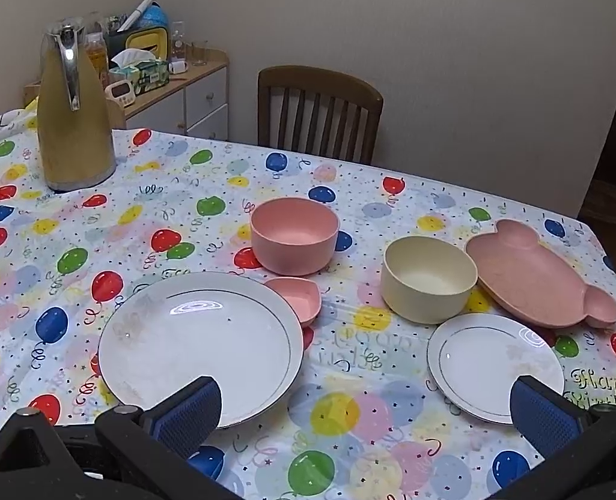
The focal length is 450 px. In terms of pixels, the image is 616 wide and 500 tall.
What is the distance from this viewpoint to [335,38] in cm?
130.2

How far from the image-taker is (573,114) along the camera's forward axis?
1.212 metres

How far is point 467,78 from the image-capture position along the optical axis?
125.9cm

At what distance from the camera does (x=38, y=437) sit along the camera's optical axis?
77mm

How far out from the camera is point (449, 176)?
145.3cm

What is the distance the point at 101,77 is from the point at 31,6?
0.327 meters

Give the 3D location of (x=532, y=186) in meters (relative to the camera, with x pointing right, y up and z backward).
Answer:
(0.757, 0.224, -1.387)

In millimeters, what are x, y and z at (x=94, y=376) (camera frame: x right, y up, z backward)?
(-219, -123, -407)

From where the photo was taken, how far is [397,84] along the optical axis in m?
1.333

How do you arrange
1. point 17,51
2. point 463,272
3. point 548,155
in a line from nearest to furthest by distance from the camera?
point 463,272
point 17,51
point 548,155

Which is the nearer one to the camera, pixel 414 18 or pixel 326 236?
pixel 326 236

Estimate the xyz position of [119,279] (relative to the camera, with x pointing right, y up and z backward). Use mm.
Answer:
(-235, -34, -525)

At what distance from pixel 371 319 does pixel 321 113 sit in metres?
1.071

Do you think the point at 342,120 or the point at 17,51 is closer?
the point at 17,51

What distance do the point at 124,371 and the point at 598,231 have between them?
8.506 ft

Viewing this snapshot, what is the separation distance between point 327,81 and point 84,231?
3.132 ft

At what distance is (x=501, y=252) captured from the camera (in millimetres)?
605

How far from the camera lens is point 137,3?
1.300m

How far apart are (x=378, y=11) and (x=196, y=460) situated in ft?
4.238

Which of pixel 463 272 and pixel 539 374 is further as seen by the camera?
pixel 463 272

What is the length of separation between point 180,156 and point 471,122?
0.946m

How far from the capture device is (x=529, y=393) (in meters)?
0.117

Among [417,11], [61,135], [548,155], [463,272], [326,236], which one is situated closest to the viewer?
[463,272]
